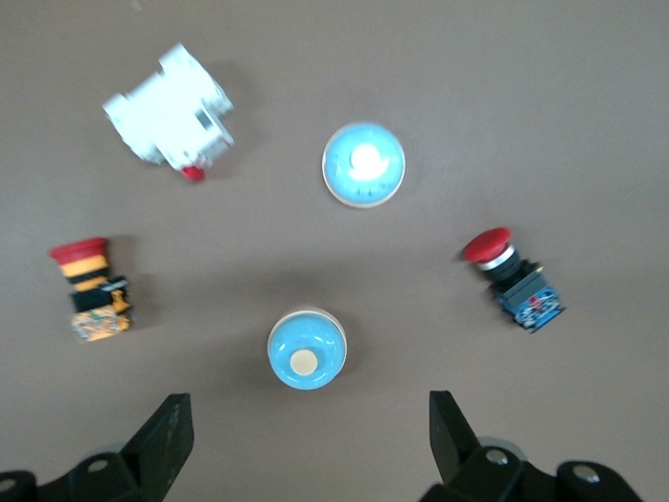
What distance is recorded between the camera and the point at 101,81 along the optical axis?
12.49 inches

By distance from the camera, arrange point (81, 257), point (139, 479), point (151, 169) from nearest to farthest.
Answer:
point (139, 479) → point (81, 257) → point (151, 169)

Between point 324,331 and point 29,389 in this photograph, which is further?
point 29,389

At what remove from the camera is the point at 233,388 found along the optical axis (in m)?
0.338

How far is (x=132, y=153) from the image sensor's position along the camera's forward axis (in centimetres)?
32.2

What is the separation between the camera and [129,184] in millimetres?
324

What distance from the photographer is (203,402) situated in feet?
1.113

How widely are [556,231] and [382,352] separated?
17.1 cm

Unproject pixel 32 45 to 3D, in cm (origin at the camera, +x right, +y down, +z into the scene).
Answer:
(-23.9, -16.3, 31.5)

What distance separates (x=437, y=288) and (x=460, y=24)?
0.206m

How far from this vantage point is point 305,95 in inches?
12.48

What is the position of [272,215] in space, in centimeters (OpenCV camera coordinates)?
(-5.2, -3.0, 32.6)

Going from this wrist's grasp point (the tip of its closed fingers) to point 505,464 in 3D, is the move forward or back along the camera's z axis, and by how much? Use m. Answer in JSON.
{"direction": "back", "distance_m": 0.064}

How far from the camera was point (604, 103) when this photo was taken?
0.312 meters

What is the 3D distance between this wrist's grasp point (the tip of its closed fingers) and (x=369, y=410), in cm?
19.3

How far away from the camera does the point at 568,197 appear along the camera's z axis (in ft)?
1.047

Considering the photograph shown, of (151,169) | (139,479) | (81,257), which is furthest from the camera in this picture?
(151,169)

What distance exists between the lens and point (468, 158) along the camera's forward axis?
0.318 m

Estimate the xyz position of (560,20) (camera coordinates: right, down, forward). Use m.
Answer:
(0.172, -0.178, 0.307)

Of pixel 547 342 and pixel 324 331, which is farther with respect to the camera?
pixel 547 342

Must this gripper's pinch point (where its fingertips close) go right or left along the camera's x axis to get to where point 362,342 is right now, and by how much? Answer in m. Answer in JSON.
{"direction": "right", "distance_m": 0.032}

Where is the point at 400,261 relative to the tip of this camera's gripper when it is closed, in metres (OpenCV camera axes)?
(0.063, -0.052, 0.163)

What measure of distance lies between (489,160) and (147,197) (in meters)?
0.275

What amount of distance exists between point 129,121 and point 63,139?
0.259 feet

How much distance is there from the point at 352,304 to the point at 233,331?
10.1 centimetres

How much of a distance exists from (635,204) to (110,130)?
42.3 centimetres

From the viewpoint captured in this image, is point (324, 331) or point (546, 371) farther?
point (546, 371)
